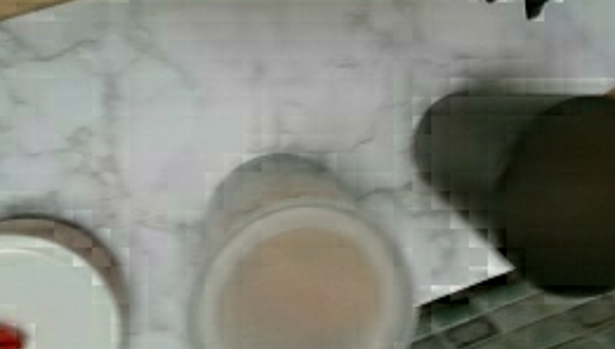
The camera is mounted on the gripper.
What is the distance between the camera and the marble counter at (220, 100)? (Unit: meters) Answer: Roughly 0.445 m from the viewpoint.
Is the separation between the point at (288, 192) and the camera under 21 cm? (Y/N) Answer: N
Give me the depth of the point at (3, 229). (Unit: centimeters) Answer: It's about 40.3 cm away.
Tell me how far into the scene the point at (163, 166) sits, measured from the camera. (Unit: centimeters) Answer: 45.0 cm.
